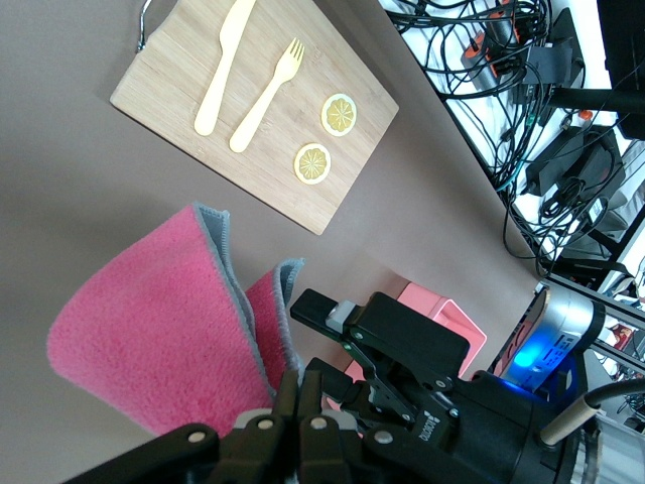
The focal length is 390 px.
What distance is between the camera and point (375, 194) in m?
0.654

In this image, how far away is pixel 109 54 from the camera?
38.9 centimetres

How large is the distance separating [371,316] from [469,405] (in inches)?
3.28

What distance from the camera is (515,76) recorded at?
2.283 ft

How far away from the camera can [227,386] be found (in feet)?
0.547

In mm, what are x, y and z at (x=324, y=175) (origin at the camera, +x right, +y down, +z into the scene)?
(-3, -103, 576)

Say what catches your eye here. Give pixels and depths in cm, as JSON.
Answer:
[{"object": "cloth", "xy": [151, 342], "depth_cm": 18.1}]

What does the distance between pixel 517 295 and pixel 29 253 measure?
1.093 meters

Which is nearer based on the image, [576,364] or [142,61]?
[576,364]

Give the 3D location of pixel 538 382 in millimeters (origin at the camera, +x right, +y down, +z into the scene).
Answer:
(145, 93, 264)

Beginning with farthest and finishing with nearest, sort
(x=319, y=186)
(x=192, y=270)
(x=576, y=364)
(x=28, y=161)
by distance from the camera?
(x=319, y=186), (x=28, y=161), (x=576, y=364), (x=192, y=270)

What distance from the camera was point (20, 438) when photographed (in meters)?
0.476

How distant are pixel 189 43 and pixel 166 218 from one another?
199 millimetres

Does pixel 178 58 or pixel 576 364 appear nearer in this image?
pixel 576 364

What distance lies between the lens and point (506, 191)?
865 millimetres

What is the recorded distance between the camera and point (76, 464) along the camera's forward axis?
52.9 cm

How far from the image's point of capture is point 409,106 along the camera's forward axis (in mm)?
627

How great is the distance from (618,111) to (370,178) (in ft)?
1.777
